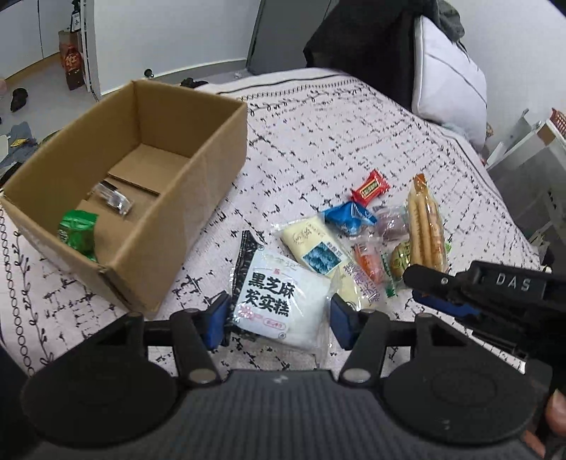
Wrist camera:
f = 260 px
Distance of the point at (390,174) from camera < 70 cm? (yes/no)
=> yes
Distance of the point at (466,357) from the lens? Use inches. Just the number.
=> 2.2
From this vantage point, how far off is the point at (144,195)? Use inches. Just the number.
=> 10.1
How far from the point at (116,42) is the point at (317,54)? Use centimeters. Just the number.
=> 94.2
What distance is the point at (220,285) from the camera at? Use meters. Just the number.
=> 0.227
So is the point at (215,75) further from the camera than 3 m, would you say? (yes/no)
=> no
